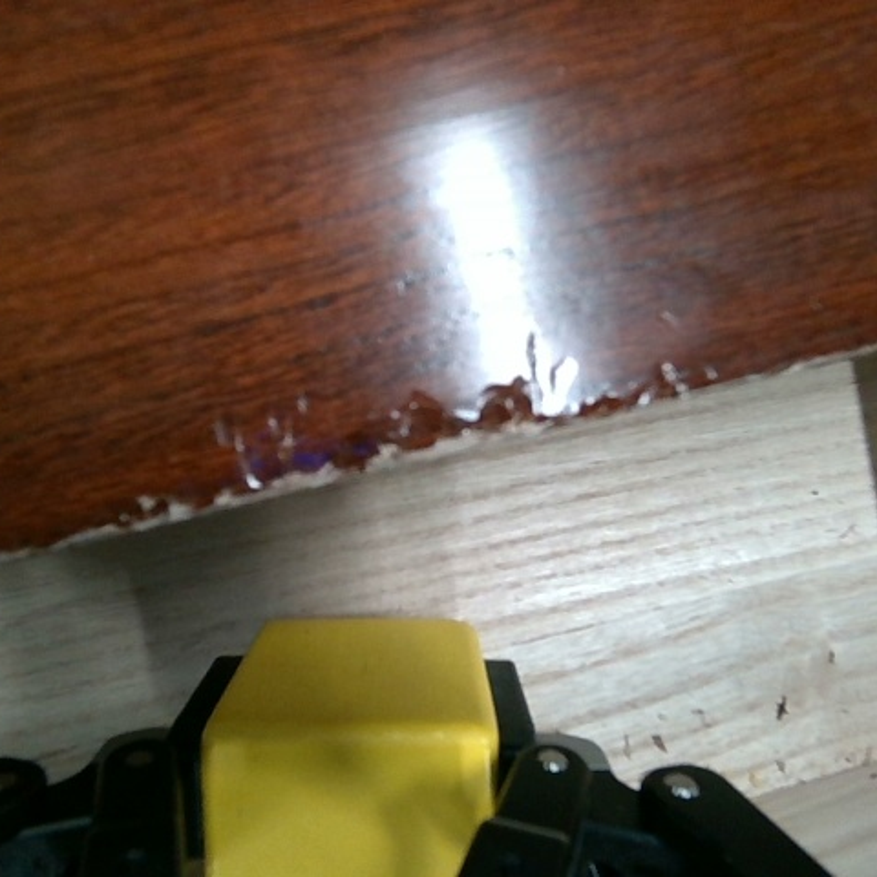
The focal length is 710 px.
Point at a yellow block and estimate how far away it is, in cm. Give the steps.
Location: (348, 759)
Edges: (203, 748), (496, 748)
Apparent span = 496 − 203 = 293 px
Physical span ≈ 4.8 cm
Distance from the camera = focal length × physical span ÷ apparent span = 710 × 4.8 ÷ 293 = 11.6 cm
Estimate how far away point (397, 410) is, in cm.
8.3
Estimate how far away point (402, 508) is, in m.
0.171
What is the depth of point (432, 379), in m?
0.083
